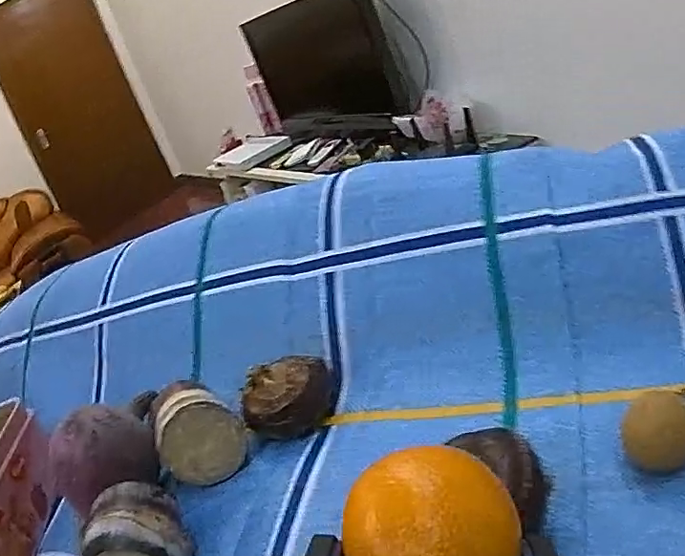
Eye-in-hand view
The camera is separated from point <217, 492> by 234 mm.
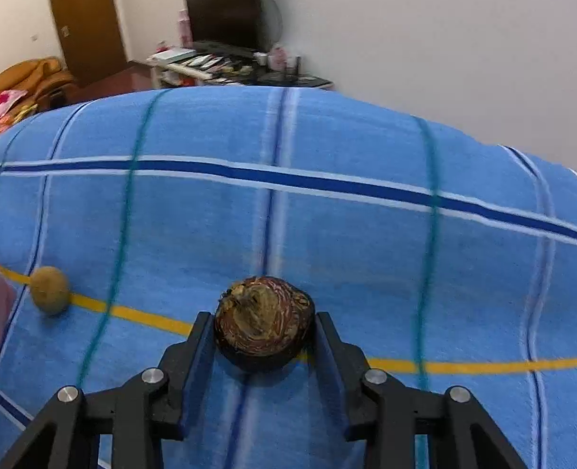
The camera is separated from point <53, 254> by 140 mm.
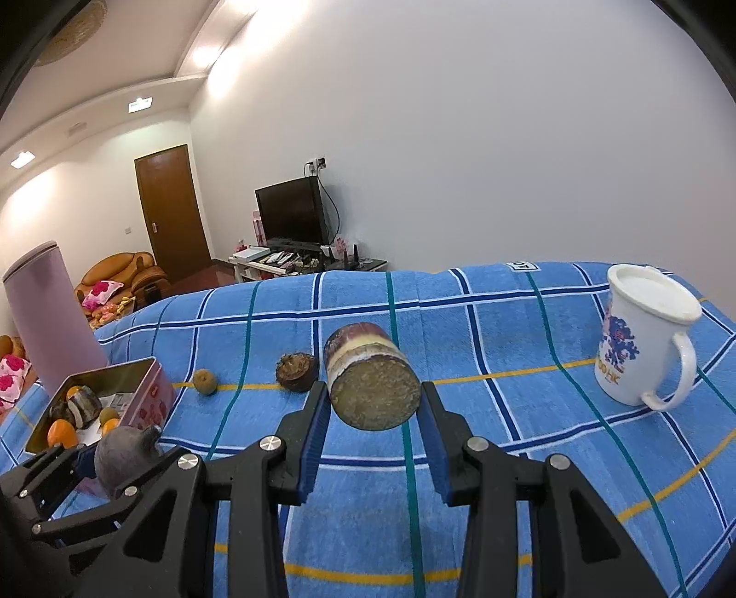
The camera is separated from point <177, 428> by 208 mm.
